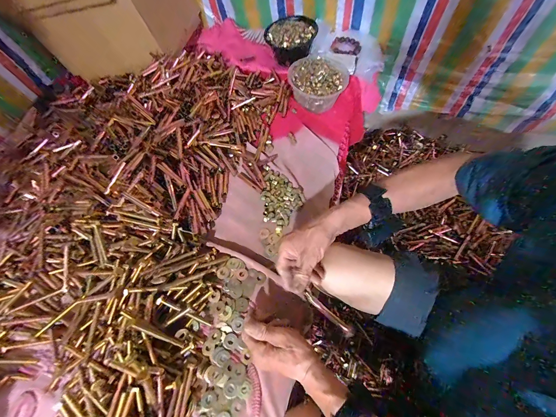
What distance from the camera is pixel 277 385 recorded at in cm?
41.9

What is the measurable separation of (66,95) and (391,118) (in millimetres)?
1254

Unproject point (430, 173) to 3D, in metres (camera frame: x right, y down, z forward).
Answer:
(0.242, -0.055, 0.388)

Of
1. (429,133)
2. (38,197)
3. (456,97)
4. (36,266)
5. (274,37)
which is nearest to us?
(36,266)

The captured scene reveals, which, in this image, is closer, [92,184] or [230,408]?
[230,408]

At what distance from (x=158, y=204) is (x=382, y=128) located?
1110 millimetres

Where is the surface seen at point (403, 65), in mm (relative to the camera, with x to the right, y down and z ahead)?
(448, -511, 873)

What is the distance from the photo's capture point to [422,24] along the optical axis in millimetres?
745

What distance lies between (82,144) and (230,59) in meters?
0.51

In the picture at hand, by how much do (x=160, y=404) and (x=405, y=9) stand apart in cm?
111.6

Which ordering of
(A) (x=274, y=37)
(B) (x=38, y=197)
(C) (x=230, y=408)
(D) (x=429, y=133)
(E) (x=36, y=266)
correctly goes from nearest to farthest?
(C) (x=230, y=408), (E) (x=36, y=266), (B) (x=38, y=197), (A) (x=274, y=37), (D) (x=429, y=133)

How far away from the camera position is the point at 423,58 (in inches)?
33.01

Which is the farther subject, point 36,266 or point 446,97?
point 446,97

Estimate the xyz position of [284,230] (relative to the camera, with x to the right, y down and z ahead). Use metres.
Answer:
(0.014, 0.049, 0.538)

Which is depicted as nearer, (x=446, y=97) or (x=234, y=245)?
(x=234, y=245)

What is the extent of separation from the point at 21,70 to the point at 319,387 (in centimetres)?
121.7

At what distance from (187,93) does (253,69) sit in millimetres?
282

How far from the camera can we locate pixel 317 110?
0.69m

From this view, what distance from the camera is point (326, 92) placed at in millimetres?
641

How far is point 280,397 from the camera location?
0.41 m

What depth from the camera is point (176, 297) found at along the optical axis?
46.2 centimetres

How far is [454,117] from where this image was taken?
0.95 meters

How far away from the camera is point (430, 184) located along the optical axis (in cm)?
39.8
